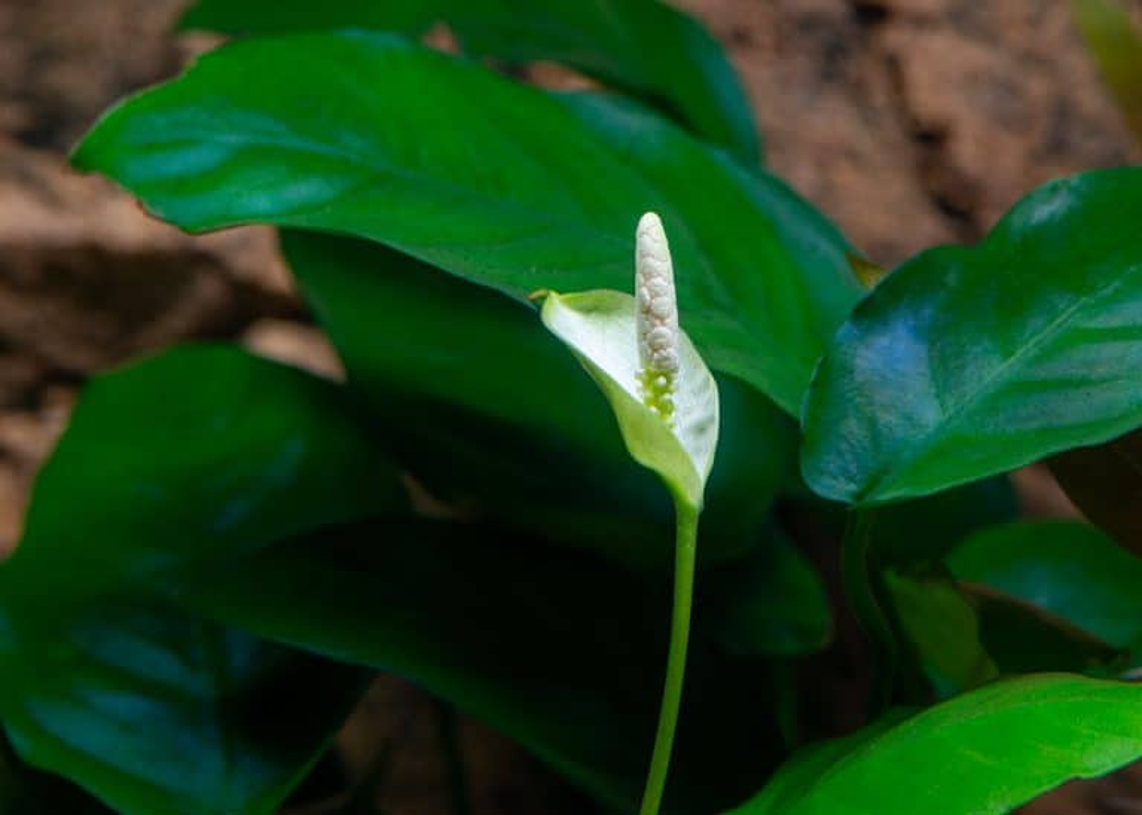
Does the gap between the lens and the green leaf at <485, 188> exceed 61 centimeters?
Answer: no
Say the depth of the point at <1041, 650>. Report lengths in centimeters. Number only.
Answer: 28.7
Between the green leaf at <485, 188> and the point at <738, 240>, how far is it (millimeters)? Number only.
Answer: 39
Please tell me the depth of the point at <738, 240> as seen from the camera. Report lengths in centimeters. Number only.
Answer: 30.2
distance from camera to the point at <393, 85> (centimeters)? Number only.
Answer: 29.9
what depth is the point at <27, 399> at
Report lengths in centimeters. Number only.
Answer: 41.6
